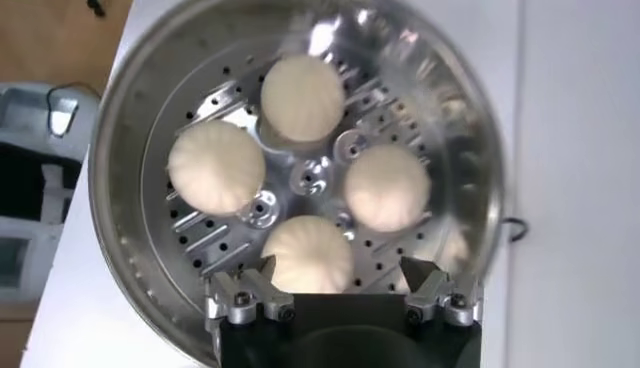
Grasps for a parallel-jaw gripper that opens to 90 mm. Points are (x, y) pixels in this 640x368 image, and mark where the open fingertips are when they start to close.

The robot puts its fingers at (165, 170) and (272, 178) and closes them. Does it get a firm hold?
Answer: Yes

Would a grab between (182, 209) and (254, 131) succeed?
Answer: Yes

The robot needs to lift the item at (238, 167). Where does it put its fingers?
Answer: [[170, 197], [267, 144]]

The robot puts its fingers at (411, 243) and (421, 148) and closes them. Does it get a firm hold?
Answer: No

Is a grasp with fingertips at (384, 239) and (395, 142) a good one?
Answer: Yes

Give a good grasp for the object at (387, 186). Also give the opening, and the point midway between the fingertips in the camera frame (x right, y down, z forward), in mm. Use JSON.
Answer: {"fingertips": [[366, 141], [401, 235]], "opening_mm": 90, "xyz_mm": [54, 0, 299]}

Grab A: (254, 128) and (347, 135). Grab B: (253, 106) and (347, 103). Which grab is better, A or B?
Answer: B

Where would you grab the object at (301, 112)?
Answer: [[253, 87], [348, 121]]

